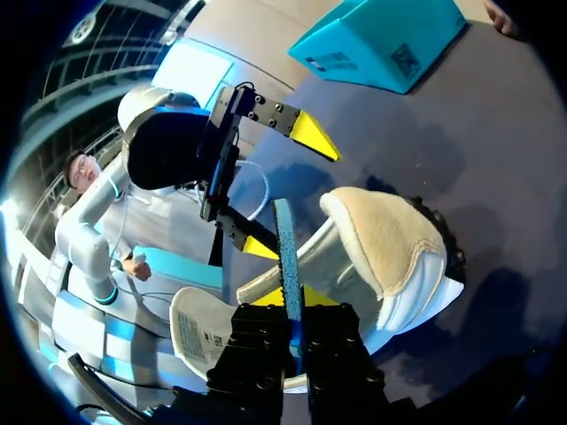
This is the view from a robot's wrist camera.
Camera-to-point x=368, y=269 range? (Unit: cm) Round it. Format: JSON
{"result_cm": 6}

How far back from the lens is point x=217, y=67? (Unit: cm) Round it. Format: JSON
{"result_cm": 110}

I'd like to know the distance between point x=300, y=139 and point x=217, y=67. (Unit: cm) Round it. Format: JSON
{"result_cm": 172}

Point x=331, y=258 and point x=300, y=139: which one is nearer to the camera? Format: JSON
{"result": "point x=300, y=139"}

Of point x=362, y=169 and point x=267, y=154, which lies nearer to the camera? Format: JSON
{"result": "point x=362, y=169"}

